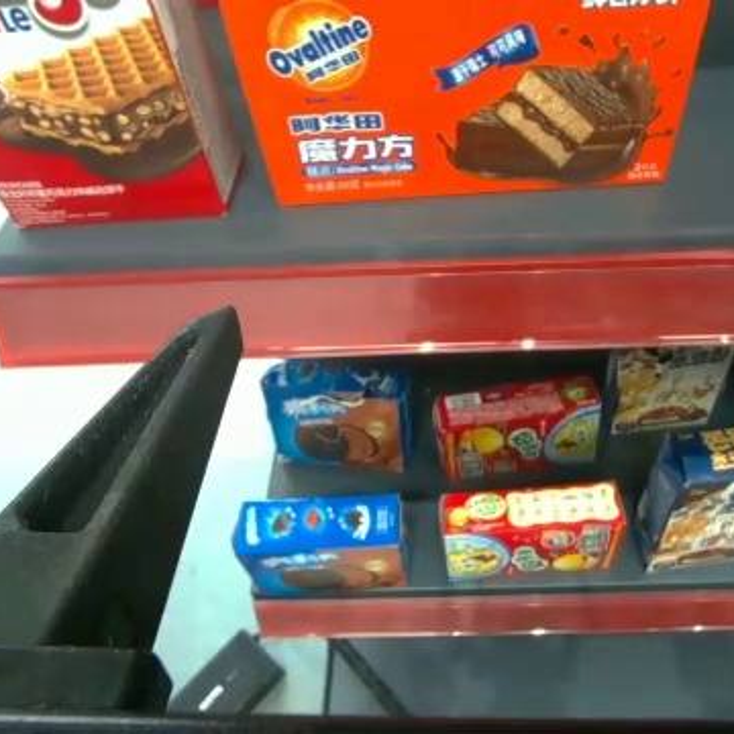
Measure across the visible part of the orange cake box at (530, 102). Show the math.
Actual size ≈ 15.8 cm
Edges: (249, 102), (686, 102)
Size in pixels = 686 − 249 = 437 px
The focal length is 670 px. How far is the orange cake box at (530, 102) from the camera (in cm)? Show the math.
Depth = focal length × actual size ÷ size in pixels = 670 × 15.8 ÷ 437 = 24.2 cm
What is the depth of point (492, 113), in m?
0.24
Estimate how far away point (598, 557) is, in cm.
51.8
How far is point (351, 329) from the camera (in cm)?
27.3
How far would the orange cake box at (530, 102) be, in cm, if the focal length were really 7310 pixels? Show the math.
Depth = focal length × actual size ÷ size in pixels = 7310 × 15.8 ÷ 437 = 264.3 cm
